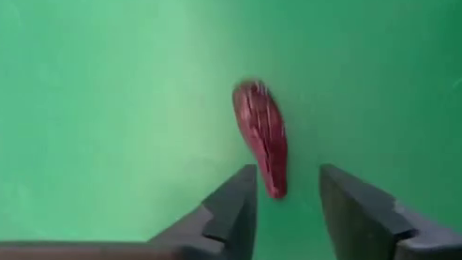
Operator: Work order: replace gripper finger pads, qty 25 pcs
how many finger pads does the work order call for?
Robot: 25 pcs
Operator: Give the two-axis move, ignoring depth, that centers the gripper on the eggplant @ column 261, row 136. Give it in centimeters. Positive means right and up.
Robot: -0.9, 0.1
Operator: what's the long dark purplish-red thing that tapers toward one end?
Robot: It looks like an eggplant, possibly a toy one.
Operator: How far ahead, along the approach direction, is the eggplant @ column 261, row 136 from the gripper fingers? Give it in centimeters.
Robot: 4.4
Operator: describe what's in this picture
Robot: A dark purplish-red, elongated object lies on a plain green surface, with dark gripper fingers at the bottom of the frame.
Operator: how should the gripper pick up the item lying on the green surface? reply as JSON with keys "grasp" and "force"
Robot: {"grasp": "close the fingers across its narrow width, near the middle", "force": "gentle"}
